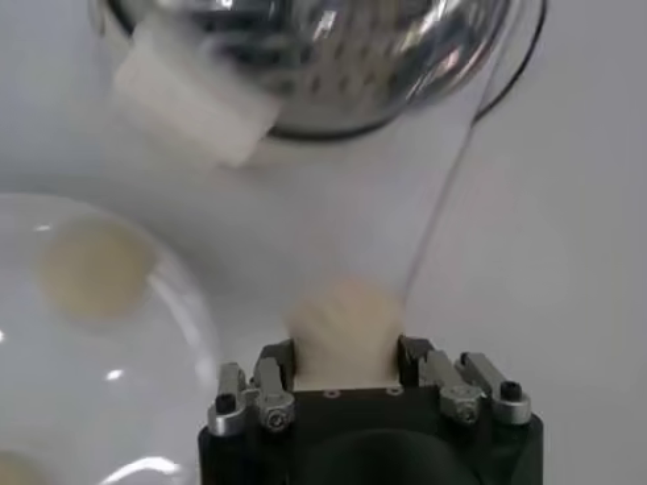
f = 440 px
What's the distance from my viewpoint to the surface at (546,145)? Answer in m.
0.66 m
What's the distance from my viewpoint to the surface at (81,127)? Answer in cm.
39 cm
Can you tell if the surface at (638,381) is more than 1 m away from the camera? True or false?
false
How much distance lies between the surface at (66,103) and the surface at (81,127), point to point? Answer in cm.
2 cm
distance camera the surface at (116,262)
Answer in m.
0.39 m
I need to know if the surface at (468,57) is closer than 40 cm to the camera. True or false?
true
